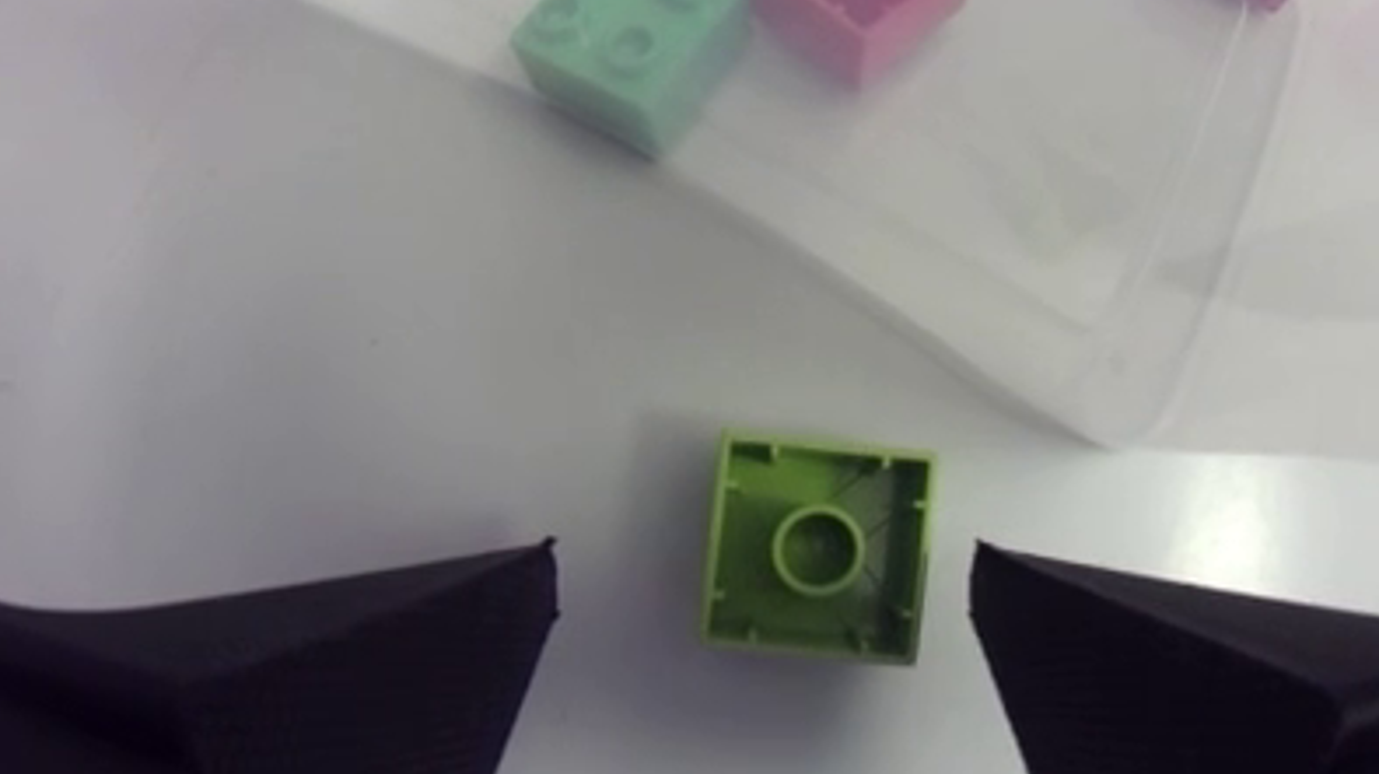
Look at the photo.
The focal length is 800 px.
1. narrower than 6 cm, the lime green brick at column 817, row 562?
Yes
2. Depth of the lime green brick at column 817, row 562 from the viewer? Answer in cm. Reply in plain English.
Looking through the camera, the lime green brick at column 817, row 562 is about 11.4 cm away.
